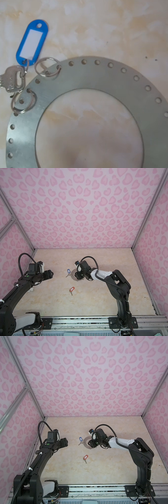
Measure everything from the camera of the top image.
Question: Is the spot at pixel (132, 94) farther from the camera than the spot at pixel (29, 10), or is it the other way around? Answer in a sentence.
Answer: Comparing the spot at pixel (132, 94) with the spot at pixel (29, 10), the object at greater depth is the spot at pixel (29, 10).

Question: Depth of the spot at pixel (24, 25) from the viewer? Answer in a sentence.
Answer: The distance between the lens and the spot at pixel (24, 25) is 0.167 m.

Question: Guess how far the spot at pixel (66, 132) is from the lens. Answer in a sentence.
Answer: From where the picture was taken, the spot at pixel (66, 132) is about 0.140 m away.

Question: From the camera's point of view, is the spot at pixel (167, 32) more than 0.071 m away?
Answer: yes

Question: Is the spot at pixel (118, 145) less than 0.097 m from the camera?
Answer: no

